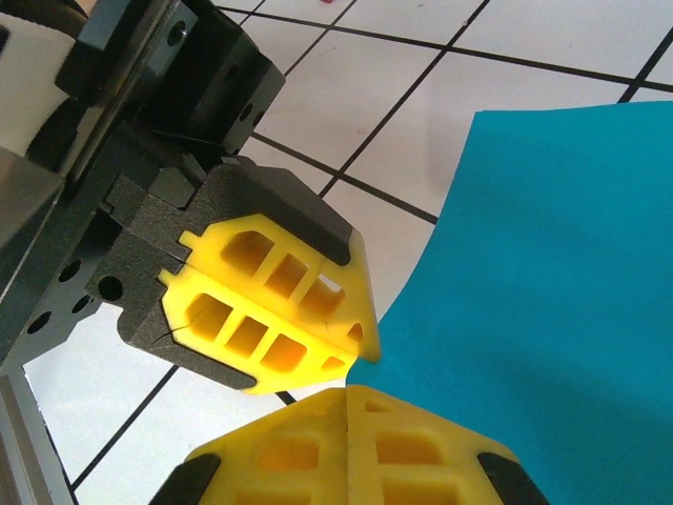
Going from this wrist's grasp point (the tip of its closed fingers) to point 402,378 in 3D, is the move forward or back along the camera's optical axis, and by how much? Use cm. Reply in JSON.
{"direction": "forward", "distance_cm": 6.6}

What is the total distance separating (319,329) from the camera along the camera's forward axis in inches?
4.39

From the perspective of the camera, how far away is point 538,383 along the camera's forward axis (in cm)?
14.1

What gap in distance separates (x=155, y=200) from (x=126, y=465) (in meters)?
0.156

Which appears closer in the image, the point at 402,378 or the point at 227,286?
the point at 227,286

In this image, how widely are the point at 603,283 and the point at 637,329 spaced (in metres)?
0.019

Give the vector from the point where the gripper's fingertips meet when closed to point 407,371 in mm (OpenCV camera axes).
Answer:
(25, 10, 67)

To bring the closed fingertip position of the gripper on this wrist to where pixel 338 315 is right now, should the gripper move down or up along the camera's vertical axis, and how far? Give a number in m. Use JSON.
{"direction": "up", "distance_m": 0.019}

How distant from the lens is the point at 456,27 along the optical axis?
0.244m

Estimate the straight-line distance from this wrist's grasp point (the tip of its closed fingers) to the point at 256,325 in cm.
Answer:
3.4

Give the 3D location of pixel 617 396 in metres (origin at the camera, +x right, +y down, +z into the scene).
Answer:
(0.089, 0.044, 0.131)

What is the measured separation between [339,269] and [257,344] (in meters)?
0.030

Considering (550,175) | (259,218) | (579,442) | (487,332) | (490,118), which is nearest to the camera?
(259,218)

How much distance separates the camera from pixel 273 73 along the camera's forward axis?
0.128 m

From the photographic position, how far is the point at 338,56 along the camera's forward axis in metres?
0.276

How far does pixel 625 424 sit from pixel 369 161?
0.510 ft

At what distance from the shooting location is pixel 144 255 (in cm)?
9.6

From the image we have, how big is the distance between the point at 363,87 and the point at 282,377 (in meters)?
0.194

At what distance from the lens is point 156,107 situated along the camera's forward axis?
103mm

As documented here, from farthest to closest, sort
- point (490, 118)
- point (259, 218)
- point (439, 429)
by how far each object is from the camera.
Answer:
1. point (490, 118)
2. point (259, 218)
3. point (439, 429)

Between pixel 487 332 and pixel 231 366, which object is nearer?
pixel 231 366

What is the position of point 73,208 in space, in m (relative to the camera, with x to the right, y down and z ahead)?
(-0.057, -0.010, 0.090)

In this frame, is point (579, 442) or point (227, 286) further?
point (579, 442)

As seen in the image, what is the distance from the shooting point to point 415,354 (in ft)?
0.531

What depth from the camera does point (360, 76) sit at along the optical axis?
10.13 inches

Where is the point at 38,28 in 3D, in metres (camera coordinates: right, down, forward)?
(-0.055, -0.042, 0.076)
